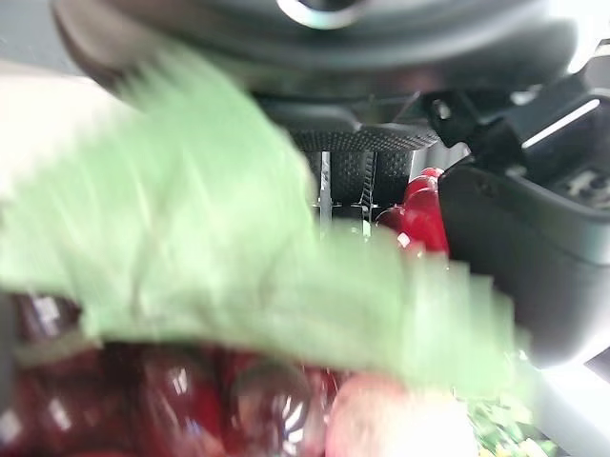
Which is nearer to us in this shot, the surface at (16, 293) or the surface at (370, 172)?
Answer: the surface at (16, 293)
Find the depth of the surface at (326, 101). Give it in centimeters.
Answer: roughly 5.4 cm
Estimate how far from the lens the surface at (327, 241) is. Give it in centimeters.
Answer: roughly 6.5 cm
